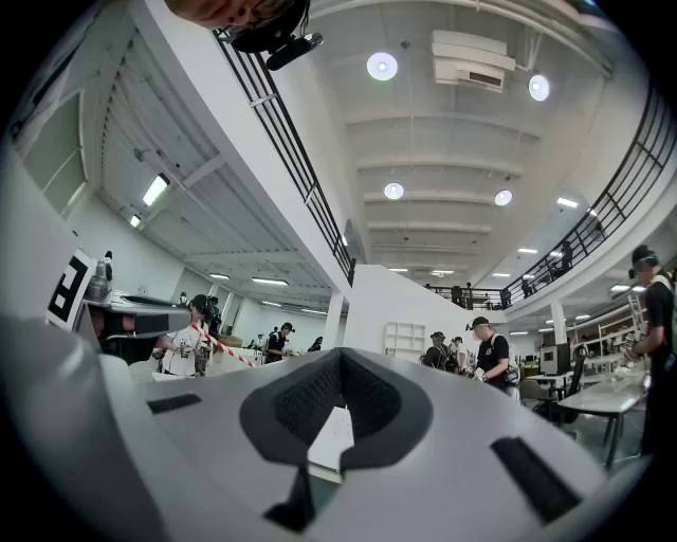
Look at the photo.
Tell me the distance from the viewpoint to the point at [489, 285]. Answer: around 7.88 meters
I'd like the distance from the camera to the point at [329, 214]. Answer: around 3.57 meters
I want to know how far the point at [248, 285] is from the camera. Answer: around 6.17 meters
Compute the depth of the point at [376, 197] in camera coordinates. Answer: around 5.96 meters
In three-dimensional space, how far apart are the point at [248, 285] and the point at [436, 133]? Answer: around 8.55 meters
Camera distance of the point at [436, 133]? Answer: around 3.37 meters
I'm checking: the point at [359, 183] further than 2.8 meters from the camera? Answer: yes
